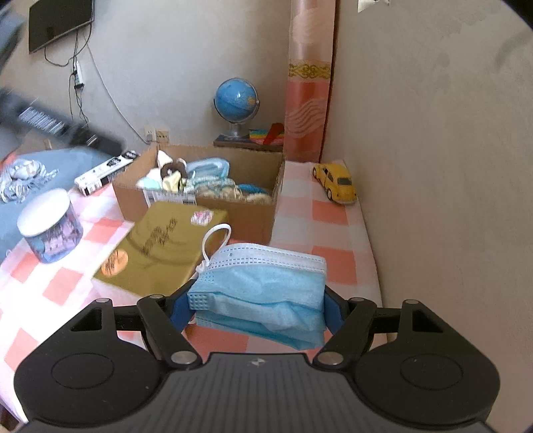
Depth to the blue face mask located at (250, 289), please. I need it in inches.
4.7 inches

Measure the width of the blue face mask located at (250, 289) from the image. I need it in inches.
2.6 inches

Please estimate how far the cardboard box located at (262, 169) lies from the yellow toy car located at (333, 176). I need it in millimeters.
119 millimeters

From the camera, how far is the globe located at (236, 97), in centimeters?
97.7 centimeters

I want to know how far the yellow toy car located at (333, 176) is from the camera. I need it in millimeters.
392 millimeters

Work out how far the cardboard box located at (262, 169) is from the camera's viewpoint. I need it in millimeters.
386 millimeters

